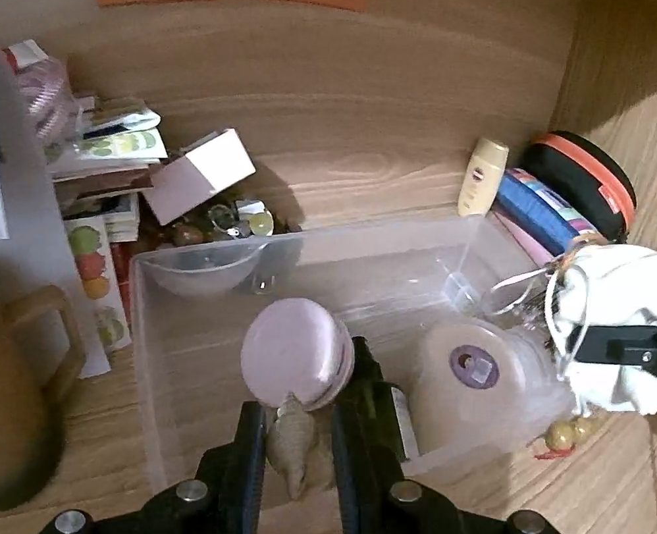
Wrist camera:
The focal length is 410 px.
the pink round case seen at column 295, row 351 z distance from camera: 8.2 inches
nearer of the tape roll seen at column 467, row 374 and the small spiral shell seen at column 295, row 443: the small spiral shell
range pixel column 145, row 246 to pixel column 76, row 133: 3.6 inches
